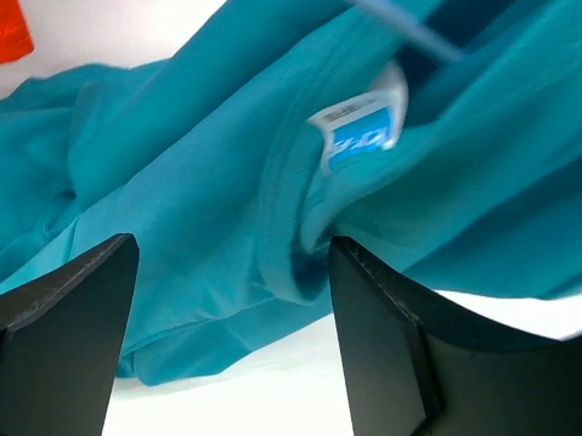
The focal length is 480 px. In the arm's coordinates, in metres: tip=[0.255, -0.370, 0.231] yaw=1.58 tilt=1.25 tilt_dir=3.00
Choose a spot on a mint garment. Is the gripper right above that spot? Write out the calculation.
Mint garment: pixel (226, 204)
Where the gripper would land: (117, 303)
Offset right in the picture ≈ -0.005 m (measured in the arm's xy plane; from this camera angle, the point appears right of the landing spot)
Offset up in the picture ≈ 0.010 m
Picture right, in the arm's axes = (cos(yaw), sin(yaw)) = (cos(1.58), sin(1.58)) = (-0.009, 1.000)
Picture up, in the arm's axes = (-sin(yaw), cos(yaw)) = (-1.000, -0.009)
Move = offset right × picture right + offset up × picture up = -0.005 × (-0.009, 1.000) + 0.010 × (-1.000, -0.009) = (-0.010, -0.005) m
Target = tip + move = (0.255, -0.370) + (-0.010, -0.005) = (0.245, -0.375) m
Distance to move = √((-0.010)² + (-0.005)²) = 0.011 m
Lined up (within 0.02 m)? 0.011 < 0.02, so yes
